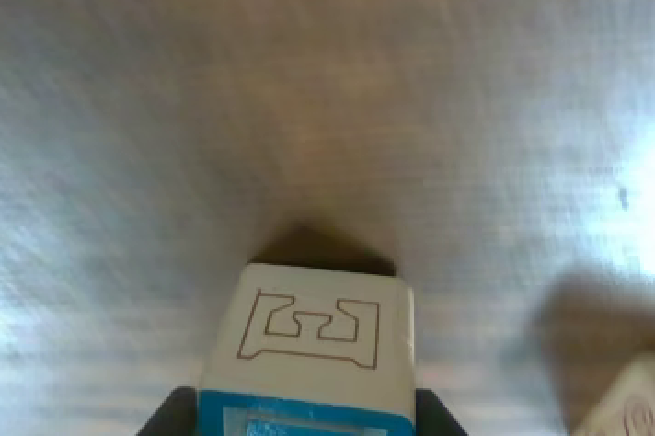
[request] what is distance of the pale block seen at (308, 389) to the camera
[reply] Roughly 80 millimeters from the viewpoint.
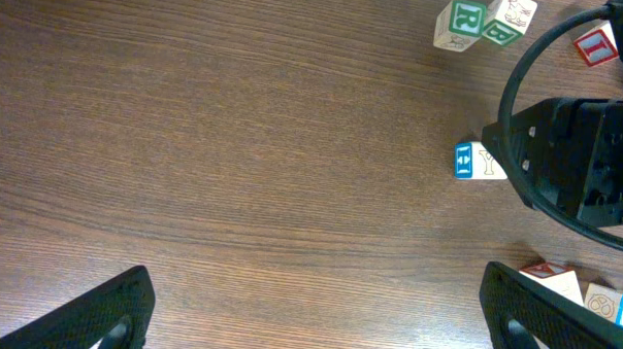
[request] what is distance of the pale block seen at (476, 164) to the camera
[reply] Roughly 272 millimeters from the viewpoint.
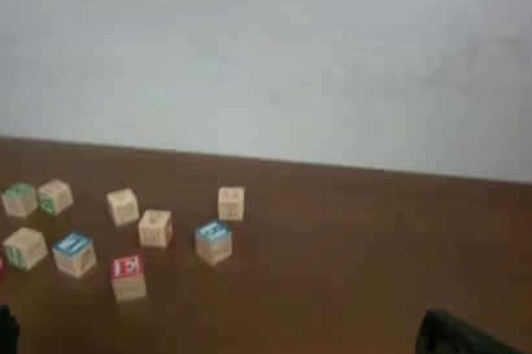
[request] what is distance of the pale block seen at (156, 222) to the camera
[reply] Roughly 474 millimeters from the viewpoint.
